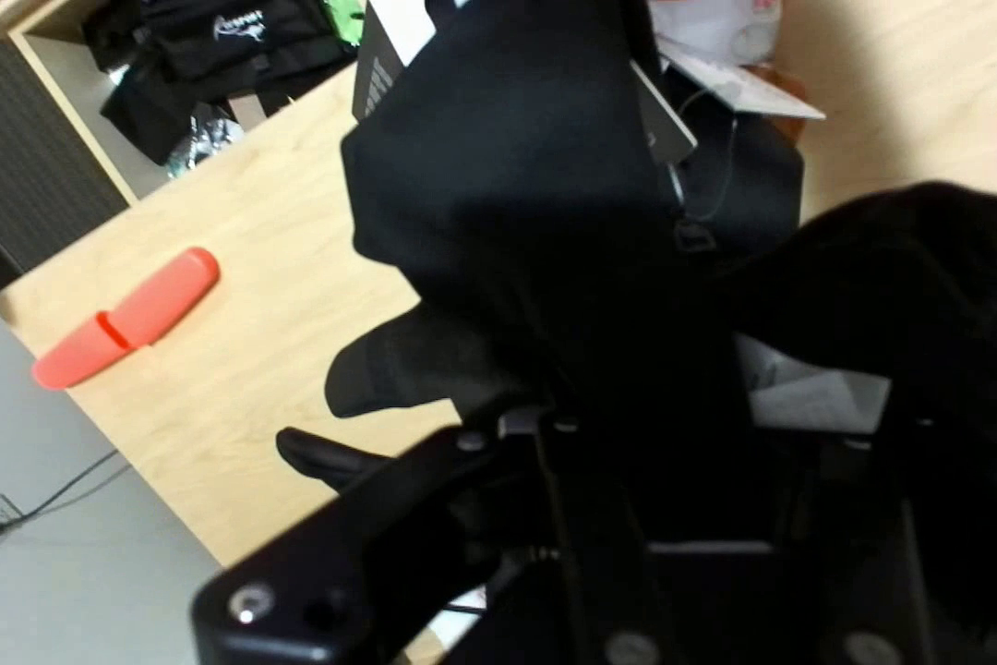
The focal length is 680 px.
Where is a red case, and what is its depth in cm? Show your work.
Position in the image: (161, 301)
Edges: (116, 305), (145, 347)
Size in pixels = √((145 − 116)² + (347 − 305)²) = 51 px
Actual size ≈ 4.3 cm
Depth = focal length × actual size ÷ size in pixels = 680 × 4.3 ÷ 51 = 57.3 cm
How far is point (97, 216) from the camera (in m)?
1.46
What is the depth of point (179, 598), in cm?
143.0
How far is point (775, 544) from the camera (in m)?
0.09
